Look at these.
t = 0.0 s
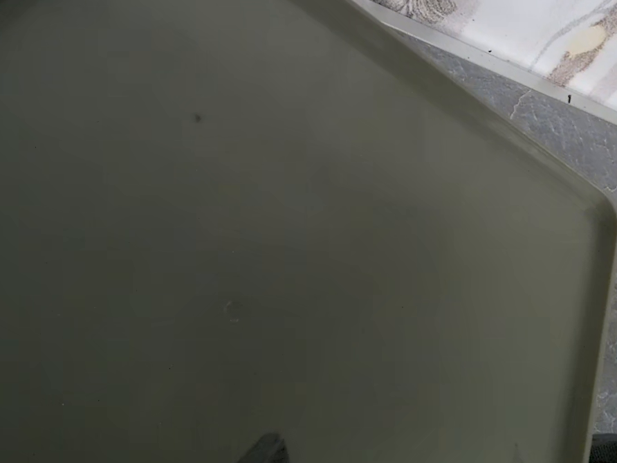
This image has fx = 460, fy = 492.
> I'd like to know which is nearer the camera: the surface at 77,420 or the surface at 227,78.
The surface at 77,420.
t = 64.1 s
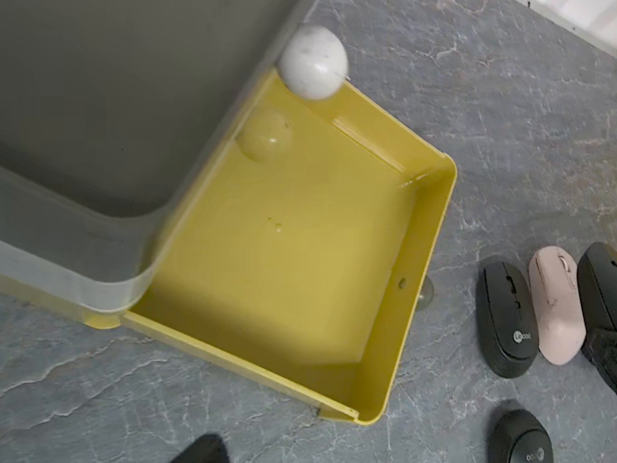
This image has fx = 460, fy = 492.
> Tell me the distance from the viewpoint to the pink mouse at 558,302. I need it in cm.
About 40.4 cm.
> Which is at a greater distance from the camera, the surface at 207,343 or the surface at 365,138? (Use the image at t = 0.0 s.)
The surface at 365,138.
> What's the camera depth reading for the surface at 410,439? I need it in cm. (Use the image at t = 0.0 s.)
About 13.0 cm.
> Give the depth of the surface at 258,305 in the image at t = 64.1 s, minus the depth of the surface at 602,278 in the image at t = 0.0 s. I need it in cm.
18.8 cm.
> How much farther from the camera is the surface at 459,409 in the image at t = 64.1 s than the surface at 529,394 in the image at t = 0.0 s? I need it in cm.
24.5 cm.
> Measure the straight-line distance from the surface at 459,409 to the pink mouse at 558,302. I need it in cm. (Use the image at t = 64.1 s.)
About 13.5 cm.
